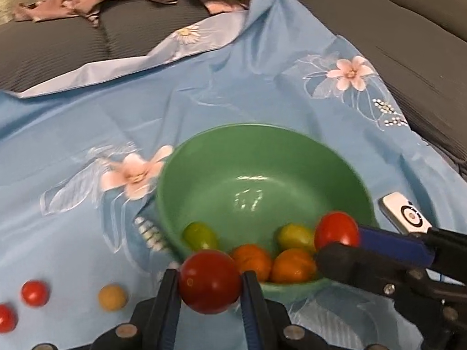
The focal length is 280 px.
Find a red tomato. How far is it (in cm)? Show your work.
Position in the image: (208, 281)
Edge pixels: (210, 250), (210, 314)
Span in the image = 314 - 250 = 64 px
Actual span: about 2.6 cm
Depth = focal length * actual span / span in the image = 280 * 2.6 / 64 = 11.4 cm
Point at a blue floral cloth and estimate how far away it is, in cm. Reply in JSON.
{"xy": [30, 184], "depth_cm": 33.2}
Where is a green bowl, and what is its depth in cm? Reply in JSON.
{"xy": [213, 166], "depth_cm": 32.4}
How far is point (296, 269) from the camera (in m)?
0.24
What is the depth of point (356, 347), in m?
0.22
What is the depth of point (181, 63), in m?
0.56
